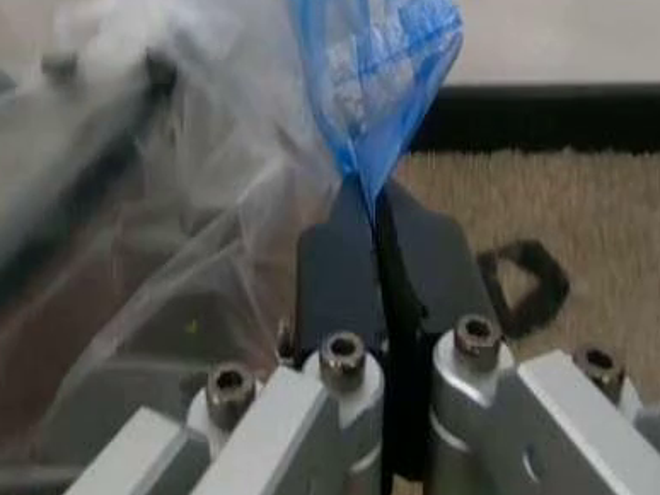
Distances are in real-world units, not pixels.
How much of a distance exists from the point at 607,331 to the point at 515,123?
0.497 ft

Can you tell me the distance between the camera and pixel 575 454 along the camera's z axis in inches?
2.66

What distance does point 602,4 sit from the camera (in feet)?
1.296

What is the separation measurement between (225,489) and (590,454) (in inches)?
1.66

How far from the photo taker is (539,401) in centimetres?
7.4

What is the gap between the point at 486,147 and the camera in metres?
0.465

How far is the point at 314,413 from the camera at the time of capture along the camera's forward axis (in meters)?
0.074

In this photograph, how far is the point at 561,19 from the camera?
0.405 metres

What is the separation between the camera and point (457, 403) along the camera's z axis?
0.281 feet

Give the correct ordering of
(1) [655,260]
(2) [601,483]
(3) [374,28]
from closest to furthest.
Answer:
(2) [601,483], (3) [374,28], (1) [655,260]

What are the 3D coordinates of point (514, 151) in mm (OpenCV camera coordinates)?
(153, -60, 463)

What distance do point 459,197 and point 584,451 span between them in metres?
0.385

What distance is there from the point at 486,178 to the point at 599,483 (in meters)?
0.403

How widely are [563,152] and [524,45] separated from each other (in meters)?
0.081

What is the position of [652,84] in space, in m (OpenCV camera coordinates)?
(0.247, -0.094, 0.426)

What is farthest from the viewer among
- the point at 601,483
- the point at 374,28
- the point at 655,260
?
the point at 655,260

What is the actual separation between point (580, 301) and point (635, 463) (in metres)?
0.334

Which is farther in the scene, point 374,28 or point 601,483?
point 374,28

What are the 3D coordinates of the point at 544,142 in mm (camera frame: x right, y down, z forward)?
(176, -65, 456)

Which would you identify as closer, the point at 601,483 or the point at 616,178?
the point at 601,483

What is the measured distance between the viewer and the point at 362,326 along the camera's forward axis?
0.304ft

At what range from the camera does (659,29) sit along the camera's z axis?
402 mm
